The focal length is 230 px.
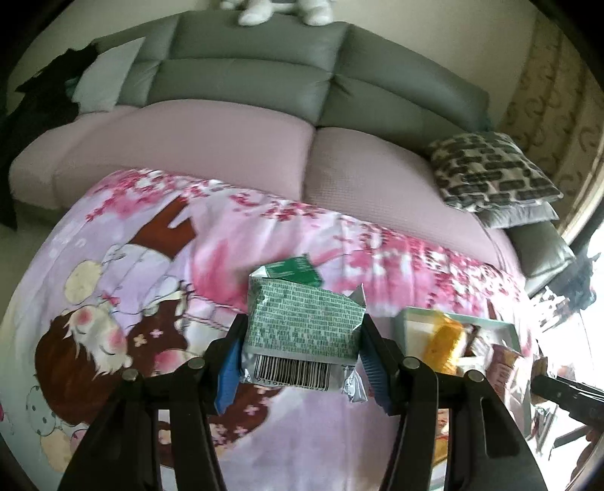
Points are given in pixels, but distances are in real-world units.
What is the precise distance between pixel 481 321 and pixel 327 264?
277 mm

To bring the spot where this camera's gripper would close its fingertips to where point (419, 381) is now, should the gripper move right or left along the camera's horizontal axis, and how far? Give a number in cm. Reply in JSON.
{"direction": "right", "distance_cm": 3.9}

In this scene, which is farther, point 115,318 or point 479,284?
point 479,284

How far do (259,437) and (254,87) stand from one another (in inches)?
38.98

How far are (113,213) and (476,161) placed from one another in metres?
0.851

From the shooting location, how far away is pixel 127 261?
227 mm

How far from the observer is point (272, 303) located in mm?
101

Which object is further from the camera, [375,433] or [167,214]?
[167,214]

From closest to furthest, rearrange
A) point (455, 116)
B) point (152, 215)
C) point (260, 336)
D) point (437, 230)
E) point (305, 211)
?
point (260, 336)
point (152, 215)
point (305, 211)
point (437, 230)
point (455, 116)

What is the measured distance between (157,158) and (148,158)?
0.025 m

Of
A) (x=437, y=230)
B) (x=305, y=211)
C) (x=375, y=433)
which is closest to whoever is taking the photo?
(x=375, y=433)

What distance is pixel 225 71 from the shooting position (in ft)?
2.157

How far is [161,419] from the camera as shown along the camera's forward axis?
146 mm

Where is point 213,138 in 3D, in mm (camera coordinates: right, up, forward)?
(-216, 298, 486)

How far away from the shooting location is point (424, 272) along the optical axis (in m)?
0.350

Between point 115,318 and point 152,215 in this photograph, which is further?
point 152,215

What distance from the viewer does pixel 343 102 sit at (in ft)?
2.421

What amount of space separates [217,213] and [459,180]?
608mm

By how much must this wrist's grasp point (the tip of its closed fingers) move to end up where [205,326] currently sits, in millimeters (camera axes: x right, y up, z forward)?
(-99, -35, 90)

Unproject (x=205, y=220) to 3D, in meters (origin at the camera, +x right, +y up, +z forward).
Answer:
(-0.133, 0.055, 0.302)

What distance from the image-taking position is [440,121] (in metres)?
0.737

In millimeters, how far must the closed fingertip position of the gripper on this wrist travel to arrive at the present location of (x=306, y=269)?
144

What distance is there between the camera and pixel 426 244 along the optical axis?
404 millimetres

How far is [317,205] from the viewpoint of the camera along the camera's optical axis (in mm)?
445

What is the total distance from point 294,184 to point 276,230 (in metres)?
0.194

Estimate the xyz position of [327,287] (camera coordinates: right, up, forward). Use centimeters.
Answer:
(3.4, -3.4, 28.9)

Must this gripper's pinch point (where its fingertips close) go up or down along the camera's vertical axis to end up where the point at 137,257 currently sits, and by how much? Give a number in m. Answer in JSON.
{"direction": "up", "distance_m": 0.037}
